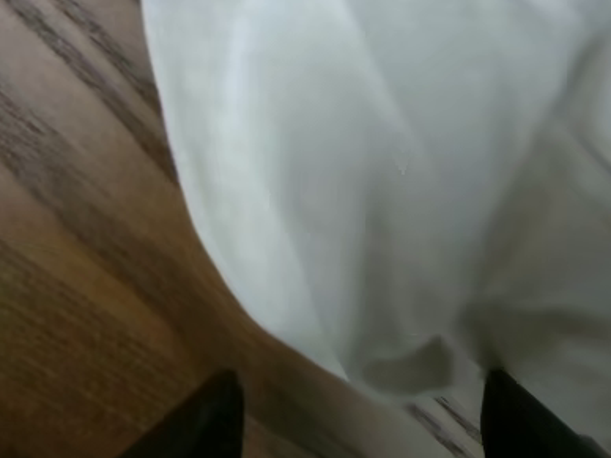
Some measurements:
Report the depth value at the spot at pixel column 492, row 216. [inches]
About 4.0 in
Which is farther out, the spot at pixel column 222, row 269 or the spot at pixel column 175, row 41?
The spot at pixel column 222, row 269
In terms of distance to the camera, which is greater: the spot at pixel column 32, row 137 or the spot at pixel column 499, row 54?
The spot at pixel column 32, row 137
Quick one: depth of the spot at pixel column 433, row 325 (inches)?
About 4.5 in
From where this photo was taken, how far away is the spot at pixel column 583, row 177 (inches)?
About 3.8 in
Compute the norm of the vector from the spot at pixel column 32, row 137 to the spot at pixel column 222, row 269. [inches]
About 1.8 in
